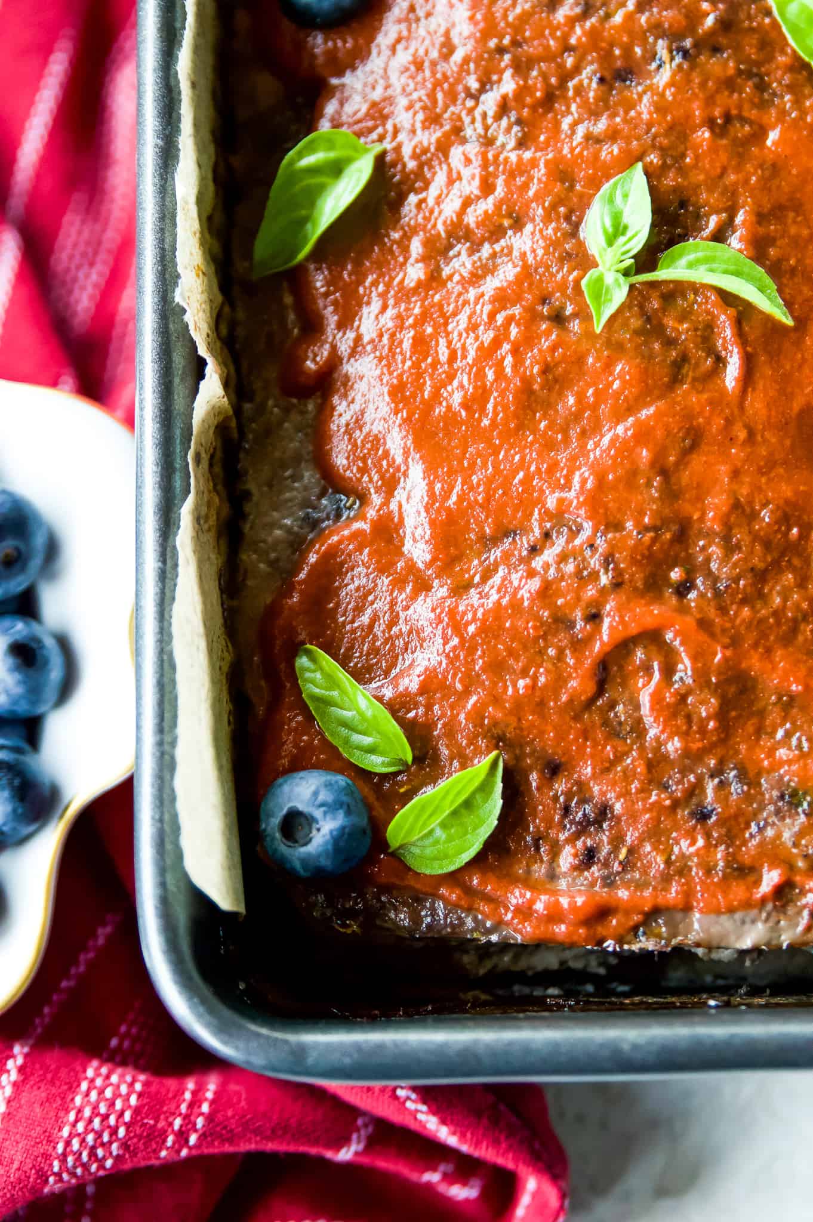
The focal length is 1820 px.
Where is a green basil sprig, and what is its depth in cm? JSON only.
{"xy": [680, 262], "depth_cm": 25.3}
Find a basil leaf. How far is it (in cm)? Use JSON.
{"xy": [720, 274], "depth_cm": 25.0}
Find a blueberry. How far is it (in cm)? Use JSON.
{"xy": [314, 824], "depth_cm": 24.8}
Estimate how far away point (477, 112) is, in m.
0.268
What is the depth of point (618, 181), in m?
0.255
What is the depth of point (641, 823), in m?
0.254
